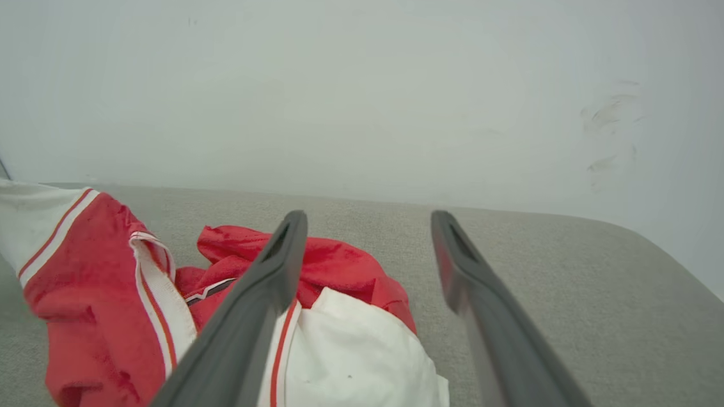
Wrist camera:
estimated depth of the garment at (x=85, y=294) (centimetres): 22.4
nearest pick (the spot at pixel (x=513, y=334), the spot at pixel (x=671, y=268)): spot at pixel (x=513, y=334)
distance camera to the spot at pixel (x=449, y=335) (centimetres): 24.2
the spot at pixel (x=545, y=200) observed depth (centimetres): 60.7
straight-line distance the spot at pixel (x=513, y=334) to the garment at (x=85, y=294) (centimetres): 28.9
